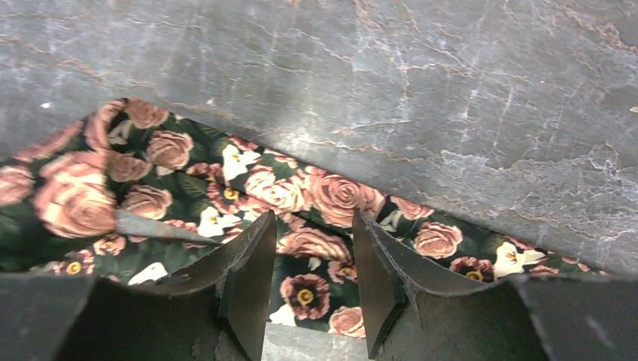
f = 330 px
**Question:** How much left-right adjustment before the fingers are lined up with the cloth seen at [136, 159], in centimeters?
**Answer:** Left: 8.0 cm.

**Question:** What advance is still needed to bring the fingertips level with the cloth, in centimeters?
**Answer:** 1.8 cm.

